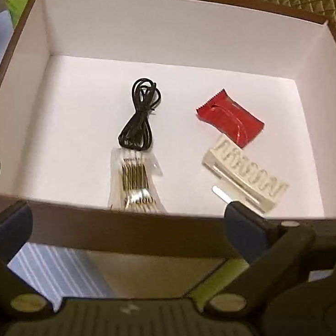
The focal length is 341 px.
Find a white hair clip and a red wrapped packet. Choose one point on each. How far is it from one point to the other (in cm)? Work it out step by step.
White hair clip: at (245, 179), depth: about 30.9 cm
Red wrapped packet: at (231, 117), depth: about 37.0 cm
Gap in the image plane: about 6.0 cm
Depth gap = 37.0 - 30.9 = 6.1 cm
Total distance = sqrt(gap in the image plane^2 + depth gap^2) = sqrt(6.0^2 + 6.1^2) = 8.6 cm
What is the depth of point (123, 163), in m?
0.33
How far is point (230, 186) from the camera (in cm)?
33.4
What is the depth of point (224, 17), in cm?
37.0
